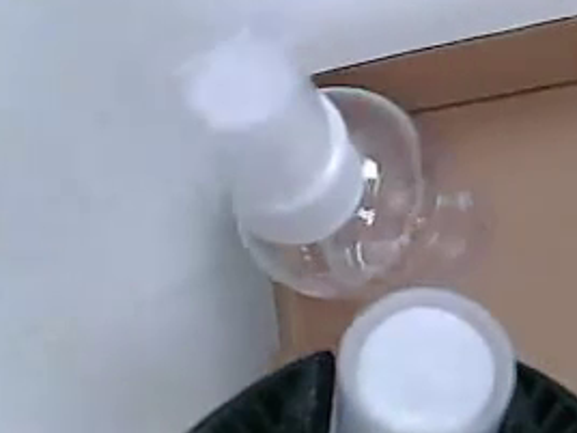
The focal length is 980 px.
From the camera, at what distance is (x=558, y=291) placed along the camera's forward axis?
260mm

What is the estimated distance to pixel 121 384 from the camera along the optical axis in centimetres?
30.0

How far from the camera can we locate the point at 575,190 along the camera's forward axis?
0.261m

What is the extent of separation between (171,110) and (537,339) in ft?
0.420

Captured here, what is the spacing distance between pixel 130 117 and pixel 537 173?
0.407ft

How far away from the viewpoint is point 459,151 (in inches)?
10.70

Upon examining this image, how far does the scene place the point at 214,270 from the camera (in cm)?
29.3

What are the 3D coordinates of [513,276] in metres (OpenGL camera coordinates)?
(0.062, -0.016, -0.264)

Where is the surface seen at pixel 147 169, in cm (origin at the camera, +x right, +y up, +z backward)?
(-4.2, 1.4, -30.3)

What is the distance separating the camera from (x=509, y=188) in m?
0.266

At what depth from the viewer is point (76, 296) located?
0.307 metres

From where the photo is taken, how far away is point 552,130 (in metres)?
0.264

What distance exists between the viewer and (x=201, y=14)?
0.301 m

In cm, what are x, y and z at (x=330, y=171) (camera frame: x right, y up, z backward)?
(0.6, 0.7, -15.1)

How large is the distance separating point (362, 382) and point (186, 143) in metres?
0.185
